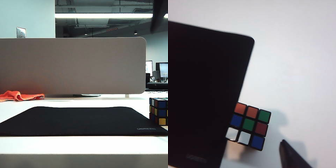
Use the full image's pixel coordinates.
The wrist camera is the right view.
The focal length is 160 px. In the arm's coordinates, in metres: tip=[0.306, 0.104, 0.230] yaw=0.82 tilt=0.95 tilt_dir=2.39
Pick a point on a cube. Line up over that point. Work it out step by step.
Cube: at (248, 125)
Going straight down, the gripper lands at: (235, 149)
Offset right in the picture ≈ 0.021 m
Offset up in the picture ≈ 0.032 m
Picture right, in the arm's axes = (cos(yaw), sin(yaw)) = (cos(0.82), sin(0.82)) = (0.682, 0.731)
Picture up, in the arm's axes = (-sin(yaw), cos(yaw)) = (-0.731, 0.682)
Move = offset right · picture right + offset up · picture up = 0.021 · (0.682, 0.731) + 0.032 · (-0.731, 0.682) = (-0.009, 0.037) m
Target = tip + move = (0.306, 0.104) + (-0.009, 0.037) = (0.297, 0.141) m
Distance to move = √((-0.009)² + 0.037²) = 0.038 m
Lined up before moving (within 0.02 m)? 0.038 ≥ 0.02, so no
